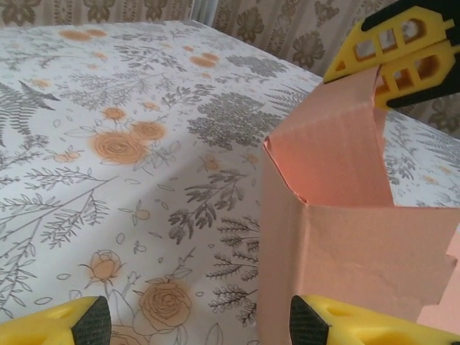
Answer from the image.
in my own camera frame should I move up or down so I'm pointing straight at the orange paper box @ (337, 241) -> up
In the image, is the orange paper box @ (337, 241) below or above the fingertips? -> above
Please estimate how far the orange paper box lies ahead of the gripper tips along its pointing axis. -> approx. 1.5 cm
